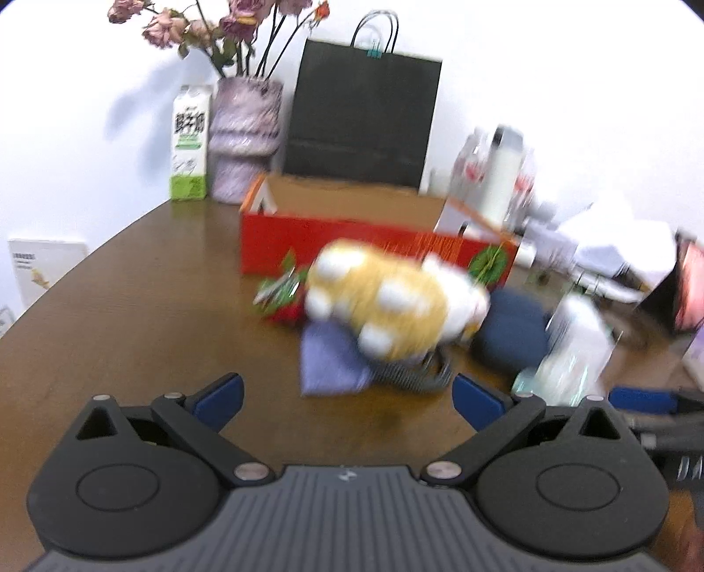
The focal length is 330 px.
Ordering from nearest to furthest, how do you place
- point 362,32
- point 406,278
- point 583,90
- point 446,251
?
point 406,278
point 446,251
point 362,32
point 583,90

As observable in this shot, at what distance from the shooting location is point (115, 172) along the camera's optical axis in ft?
1.991

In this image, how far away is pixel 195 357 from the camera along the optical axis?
8.69 inches

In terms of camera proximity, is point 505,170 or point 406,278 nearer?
point 406,278

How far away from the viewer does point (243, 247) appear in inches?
12.55

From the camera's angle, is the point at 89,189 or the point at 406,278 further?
the point at 89,189

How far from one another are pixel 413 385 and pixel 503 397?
121mm

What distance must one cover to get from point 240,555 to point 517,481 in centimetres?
5.2

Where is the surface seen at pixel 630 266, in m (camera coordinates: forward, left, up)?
(0.507, -0.597, 0.060)

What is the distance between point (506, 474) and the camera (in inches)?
2.11

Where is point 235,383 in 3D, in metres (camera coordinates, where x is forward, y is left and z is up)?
(0.130, 0.049, -0.038)

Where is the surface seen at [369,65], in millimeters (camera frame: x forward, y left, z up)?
(480, -34, 406)

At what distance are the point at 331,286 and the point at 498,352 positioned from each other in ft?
0.477

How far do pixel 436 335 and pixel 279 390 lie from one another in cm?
10.8

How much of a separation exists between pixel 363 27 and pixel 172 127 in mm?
430

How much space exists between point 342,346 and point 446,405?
0.090 metres

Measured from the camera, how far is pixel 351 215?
1.793 feet

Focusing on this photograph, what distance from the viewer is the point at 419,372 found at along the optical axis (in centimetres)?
22.5

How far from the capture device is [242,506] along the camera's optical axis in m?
0.047

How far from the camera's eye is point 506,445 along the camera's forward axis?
0.067m

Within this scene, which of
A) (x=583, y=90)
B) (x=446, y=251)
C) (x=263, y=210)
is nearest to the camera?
(x=446, y=251)

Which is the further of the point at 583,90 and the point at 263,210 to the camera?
the point at 583,90

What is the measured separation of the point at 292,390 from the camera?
8.31 inches
